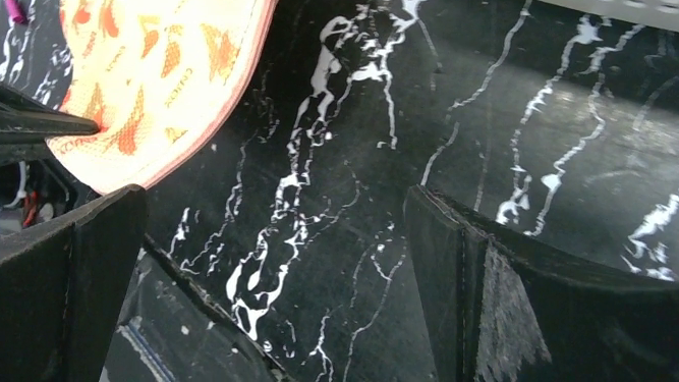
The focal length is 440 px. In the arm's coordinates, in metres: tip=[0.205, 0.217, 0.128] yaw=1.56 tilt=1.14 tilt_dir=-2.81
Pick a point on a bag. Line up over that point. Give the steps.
Bag: at (162, 15)
Spot straight below the gripper: (405, 197)
Error right in the picture ≈ -0.102 m
Error up in the picture ≈ 0.102 m
Picture right, in the arm's axes = (cos(yaw), sin(yaw)) = (cos(1.56), sin(1.56)) = (0.011, 1.000)
Picture up, in the arm's axes = (-sin(yaw), cos(yaw)) = (-1.000, 0.011)
Move = error right × picture right + error up × picture up = -0.102 × (0.011, 1.000) + 0.102 × (-1.000, 0.011) = (-0.103, -0.101) m
New position = tip + move = (0.205, 0.217) + (-0.103, -0.101) = (0.102, 0.116) m
Distance to move = √((-0.103)² + (-0.101)²) = 0.144 m
Lined up already (within 0.02 m)? 0.144 ≥ 0.02, so no
